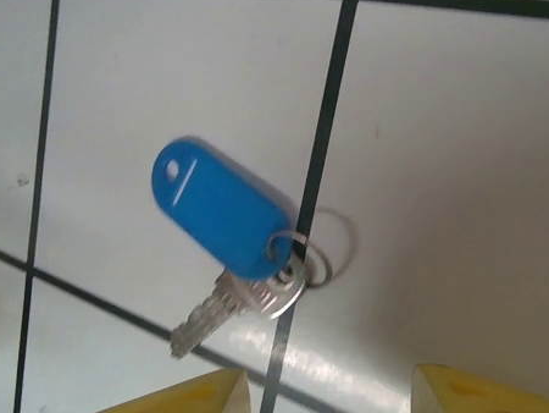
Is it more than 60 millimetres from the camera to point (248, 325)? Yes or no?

yes

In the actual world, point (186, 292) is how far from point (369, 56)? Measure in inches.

approximately 3.2 inches

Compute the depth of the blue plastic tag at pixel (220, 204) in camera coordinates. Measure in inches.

approximately 5.1 inches

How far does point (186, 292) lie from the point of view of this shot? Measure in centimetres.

approximately 14.0 centimetres

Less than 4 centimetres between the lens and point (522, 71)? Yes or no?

no

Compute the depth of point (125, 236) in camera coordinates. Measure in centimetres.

approximately 15.1 centimetres

